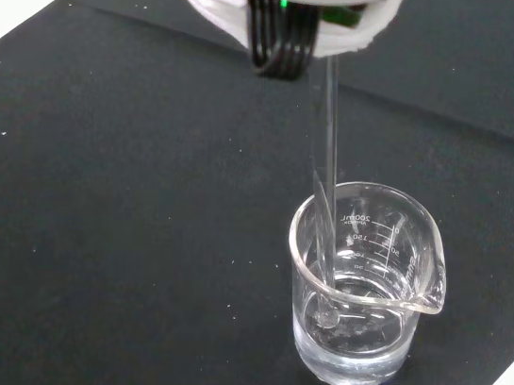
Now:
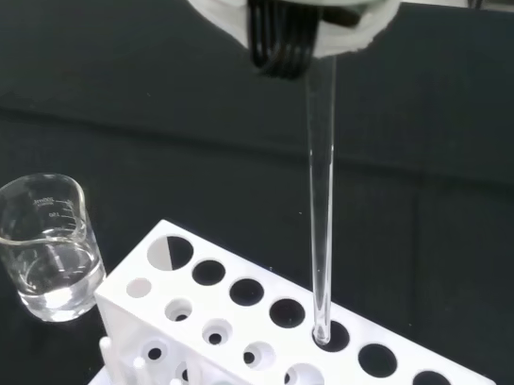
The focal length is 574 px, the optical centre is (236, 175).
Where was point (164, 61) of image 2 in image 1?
[474, 26]
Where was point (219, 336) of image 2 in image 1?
out of view
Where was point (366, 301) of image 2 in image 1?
out of view
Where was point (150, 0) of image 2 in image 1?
out of view
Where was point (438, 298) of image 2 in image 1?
out of view
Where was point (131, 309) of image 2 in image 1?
out of view
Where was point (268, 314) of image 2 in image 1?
out of view
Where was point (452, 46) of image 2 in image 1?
out of view
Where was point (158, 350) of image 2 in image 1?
out of view
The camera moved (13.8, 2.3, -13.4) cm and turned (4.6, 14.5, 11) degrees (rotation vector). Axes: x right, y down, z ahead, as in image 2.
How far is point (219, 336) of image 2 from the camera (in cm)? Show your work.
In image 1: out of view, so can't triangulate
Depth by eye ≈ 36.1 cm
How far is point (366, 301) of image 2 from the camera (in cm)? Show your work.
In image 1: out of view, so can't triangulate
Depth by eye ≈ 45.6 cm
